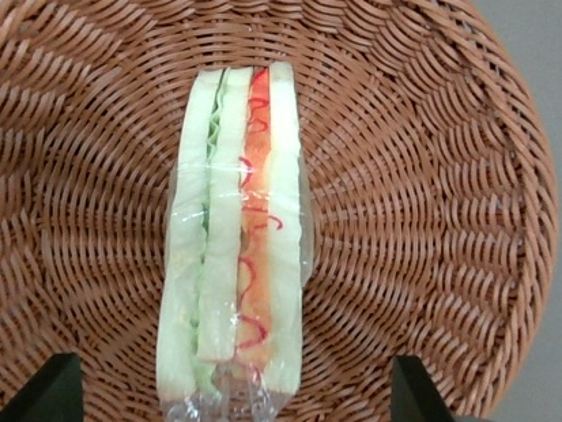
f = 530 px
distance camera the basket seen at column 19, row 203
27.1 cm
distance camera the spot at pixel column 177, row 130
27.0 cm
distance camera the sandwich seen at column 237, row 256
18.8 cm
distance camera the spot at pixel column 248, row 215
19.7 cm
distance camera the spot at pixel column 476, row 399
25.2 cm
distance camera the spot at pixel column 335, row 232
27.7 cm
